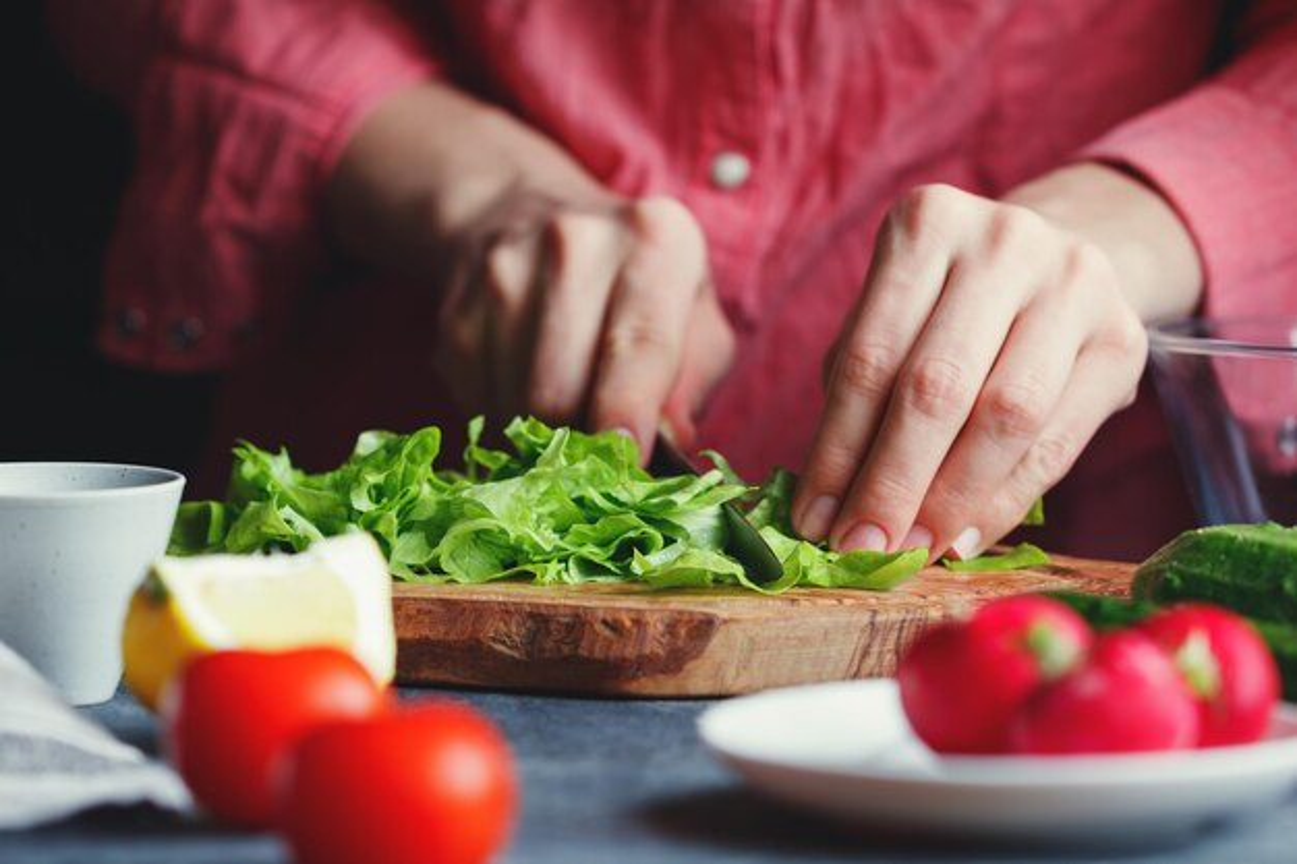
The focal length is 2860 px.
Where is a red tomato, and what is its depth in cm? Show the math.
Position in the image: (255, 720)
Endpoints: (179, 769), (355, 659)
Span in pixels = sqrt((355 - 179)^2 + (769 - 659)^2) = 208 px
Real span ≈ 4.8 cm
Depth = focal length * real span / span in pixels = 2860 * 4.8 / 208 = 66.0 cm
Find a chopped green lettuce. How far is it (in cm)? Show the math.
Position in the image: (523, 512)
Endpoints: (181, 506), (927, 556)
Span in pixels = sqrt((927 - 181)^2 + (556 - 506)^2) = 748 px
Real span ≈ 25.0 cm
Depth = focal length * real span / span in pixels = 2860 * 25.0 / 748 = 95.6 cm
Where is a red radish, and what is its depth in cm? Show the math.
Position in the image: (987, 670)
Endpoints: (910, 724), (1072, 610)
Span in pixels = sqrt((1072 - 910)^2 + (724 - 610)^2) = 198 px
Real span ≈ 4.6 cm
Depth = focal length * real span / span in pixels = 2860 * 4.6 / 198 = 66.4 cm
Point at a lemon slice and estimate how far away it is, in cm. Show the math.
Position in the image: (260, 610)
Endpoints: (123, 628), (390, 591)
Span in pixels = sqrt((390 - 123)^2 + (628 - 591)^2) = 270 px
Real span ≈ 6.9 cm
Depth = focal length * real span / span in pixels = 2860 * 6.9 / 270 = 73.1 cm
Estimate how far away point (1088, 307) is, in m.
0.982
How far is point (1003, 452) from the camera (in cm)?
95.8
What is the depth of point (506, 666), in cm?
85.2
